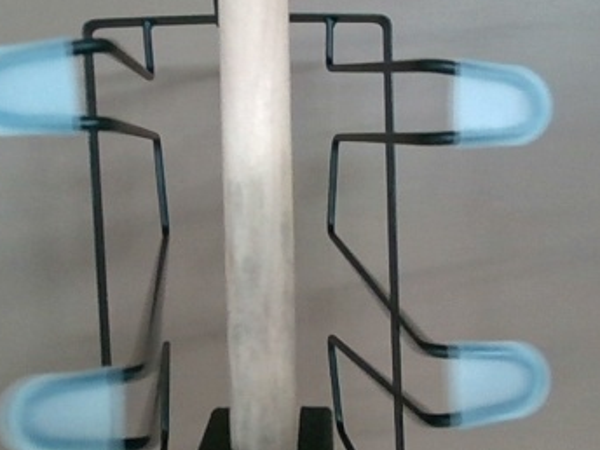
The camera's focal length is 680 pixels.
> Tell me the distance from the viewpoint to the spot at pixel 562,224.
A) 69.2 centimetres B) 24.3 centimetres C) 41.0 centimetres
C
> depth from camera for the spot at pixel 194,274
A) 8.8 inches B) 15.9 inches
B
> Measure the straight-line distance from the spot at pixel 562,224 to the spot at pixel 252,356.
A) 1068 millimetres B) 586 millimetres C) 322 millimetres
C
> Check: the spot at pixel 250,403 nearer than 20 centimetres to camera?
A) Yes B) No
A
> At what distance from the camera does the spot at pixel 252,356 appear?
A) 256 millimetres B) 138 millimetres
B
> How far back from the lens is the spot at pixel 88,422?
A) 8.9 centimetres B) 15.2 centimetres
B
